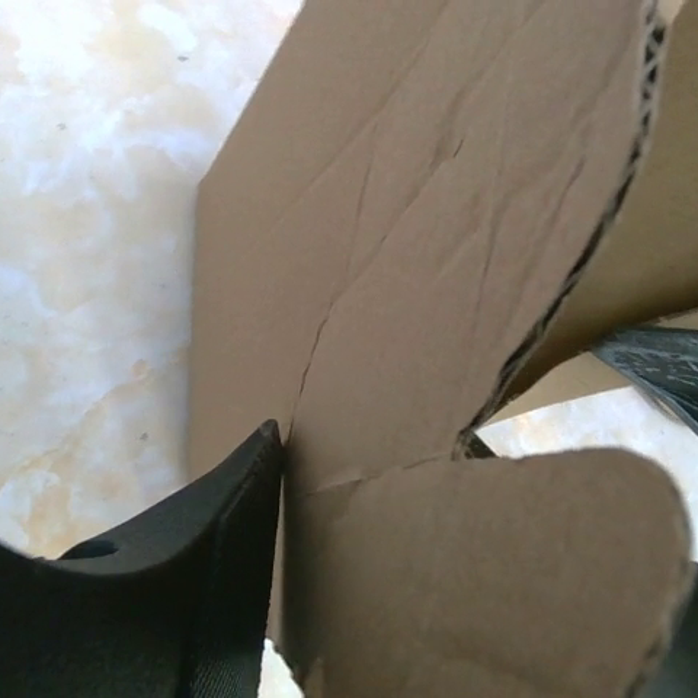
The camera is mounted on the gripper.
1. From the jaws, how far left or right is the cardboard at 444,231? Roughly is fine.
right 13 mm
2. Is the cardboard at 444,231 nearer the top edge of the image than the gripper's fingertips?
yes
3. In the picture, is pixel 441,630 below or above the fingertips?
below
